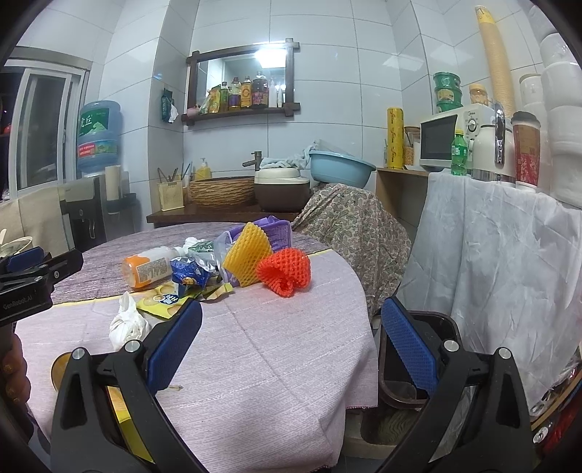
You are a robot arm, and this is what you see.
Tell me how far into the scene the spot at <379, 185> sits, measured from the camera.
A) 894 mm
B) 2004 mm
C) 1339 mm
C
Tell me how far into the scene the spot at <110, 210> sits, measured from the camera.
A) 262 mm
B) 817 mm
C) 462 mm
B
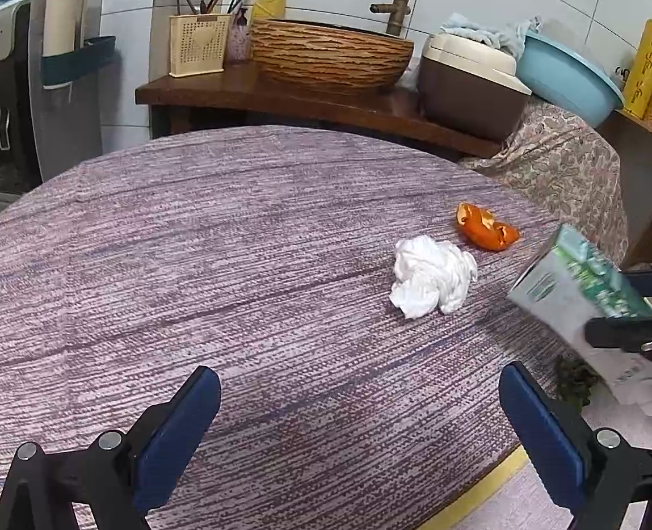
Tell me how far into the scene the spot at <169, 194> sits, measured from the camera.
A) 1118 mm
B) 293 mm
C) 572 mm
B
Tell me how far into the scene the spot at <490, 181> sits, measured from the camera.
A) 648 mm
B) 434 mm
B
